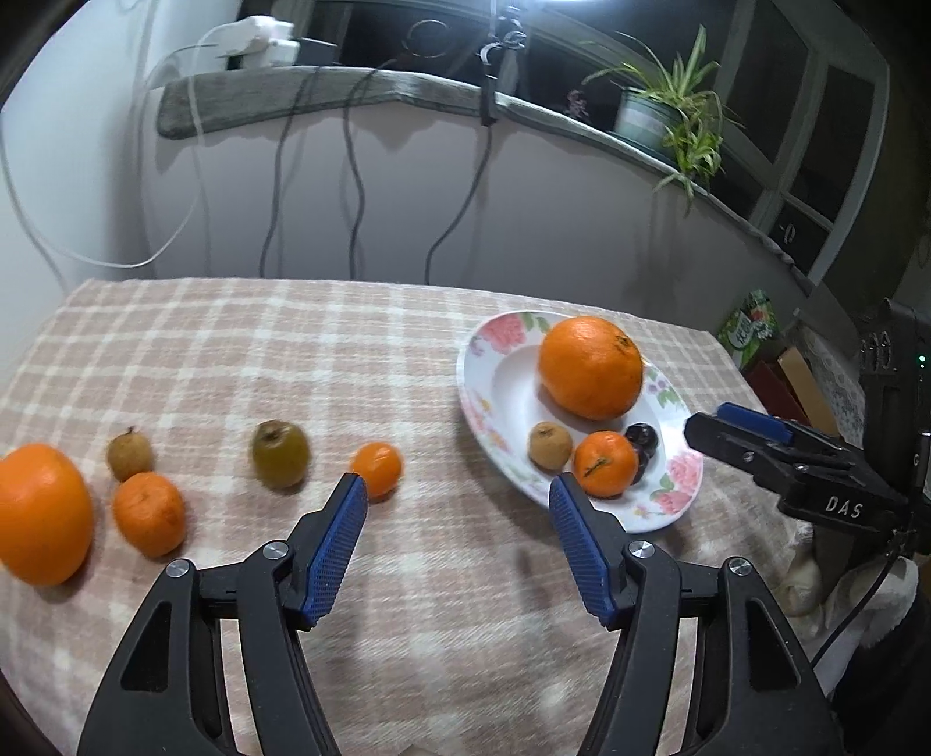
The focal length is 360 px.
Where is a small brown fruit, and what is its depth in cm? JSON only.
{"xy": [551, 442], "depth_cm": 18.6}
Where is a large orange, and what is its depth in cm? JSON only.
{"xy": [589, 366], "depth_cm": 20.0}
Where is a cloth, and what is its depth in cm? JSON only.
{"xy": [457, 641], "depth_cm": 12.5}
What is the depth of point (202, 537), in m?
0.124
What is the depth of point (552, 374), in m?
0.218
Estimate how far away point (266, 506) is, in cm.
14.7
